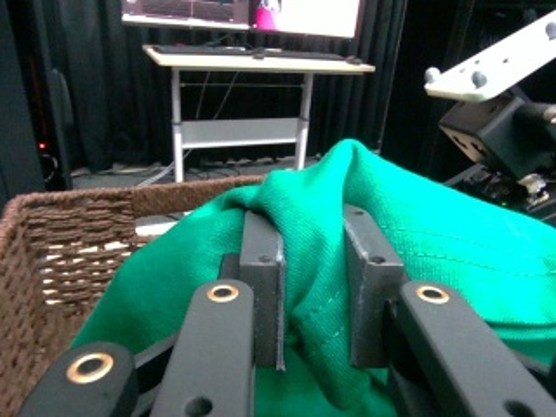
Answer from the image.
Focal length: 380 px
Between the spot at pixel <252, 138> and the spot at pixel <414, 136>, the one more in the foreground is the spot at pixel <414, 136>.
Between the spot at pixel <480, 35> and the spot at pixel <315, 221>, the one more in the foreground is the spot at pixel <315, 221>.
Between the spot at pixel <164, 365> and the spot at pixel <146, 233>, the one more in the foreground is the spot at pixel <164, 365>.
